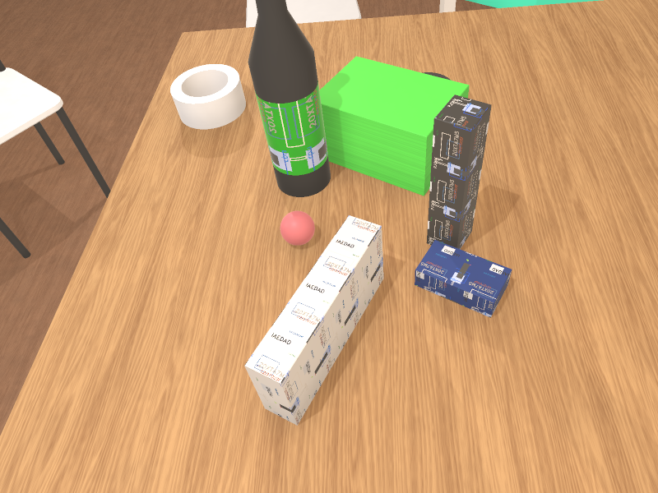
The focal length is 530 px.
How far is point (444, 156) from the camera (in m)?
0.524
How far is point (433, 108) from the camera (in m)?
0.649
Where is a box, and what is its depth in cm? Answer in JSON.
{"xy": [317, 320], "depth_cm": 47.4}
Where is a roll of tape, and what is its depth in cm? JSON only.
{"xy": [212, 105], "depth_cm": 80.6}
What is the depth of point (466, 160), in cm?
51.1
